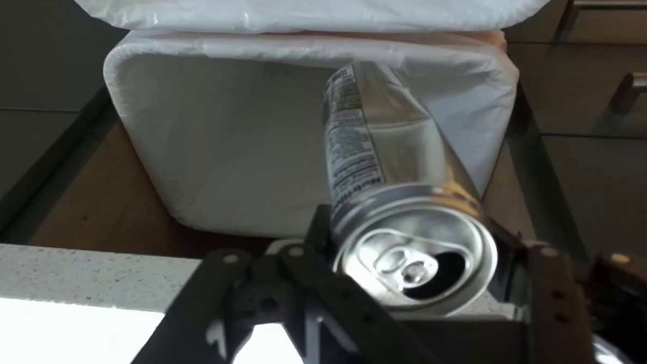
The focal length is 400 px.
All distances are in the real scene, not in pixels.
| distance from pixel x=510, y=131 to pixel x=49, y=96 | 450mm |
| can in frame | yep |
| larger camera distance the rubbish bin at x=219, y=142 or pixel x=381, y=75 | the rubbish bin at x=219, y=142 |
